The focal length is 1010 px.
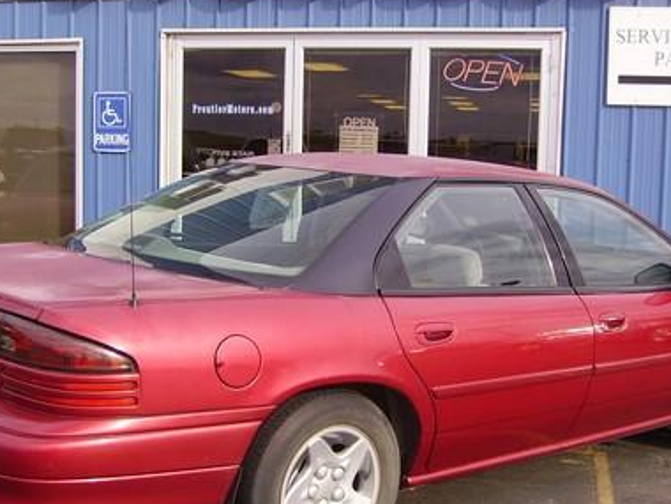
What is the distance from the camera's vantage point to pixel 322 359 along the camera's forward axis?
10.9ft

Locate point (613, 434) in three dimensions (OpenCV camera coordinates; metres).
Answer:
(1.23, 0.81, 4.51)

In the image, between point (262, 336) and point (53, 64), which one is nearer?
point (262, 336)

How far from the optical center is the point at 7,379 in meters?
3.10

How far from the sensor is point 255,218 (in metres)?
3.95

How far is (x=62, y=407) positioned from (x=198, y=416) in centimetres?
41

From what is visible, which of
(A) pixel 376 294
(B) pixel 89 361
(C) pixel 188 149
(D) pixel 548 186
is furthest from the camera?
(C) pixel 188 149

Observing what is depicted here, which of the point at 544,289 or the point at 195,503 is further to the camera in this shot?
the point at 544,289

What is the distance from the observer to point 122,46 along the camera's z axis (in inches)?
338

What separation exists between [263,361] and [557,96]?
18.3 ft

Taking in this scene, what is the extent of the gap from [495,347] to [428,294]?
1.11 feet

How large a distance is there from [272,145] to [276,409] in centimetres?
548

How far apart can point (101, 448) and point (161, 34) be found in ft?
20.0

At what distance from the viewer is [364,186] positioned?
13.0 ft

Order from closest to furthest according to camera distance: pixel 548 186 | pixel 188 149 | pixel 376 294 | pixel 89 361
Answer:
pixel 89 361 → pixel 376 294 → pixel 548 186 → pixel 188 149

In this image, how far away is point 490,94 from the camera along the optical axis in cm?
826

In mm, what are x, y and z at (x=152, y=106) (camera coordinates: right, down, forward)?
(-1551, -1228, 8563)

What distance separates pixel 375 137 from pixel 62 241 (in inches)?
175

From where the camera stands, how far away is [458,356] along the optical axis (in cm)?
369

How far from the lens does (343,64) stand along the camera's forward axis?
8380mm

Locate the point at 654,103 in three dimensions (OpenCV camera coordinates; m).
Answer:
(2.51, -1.17, 8.02)

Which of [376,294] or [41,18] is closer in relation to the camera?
[376,294]

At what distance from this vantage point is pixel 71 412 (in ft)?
9.76
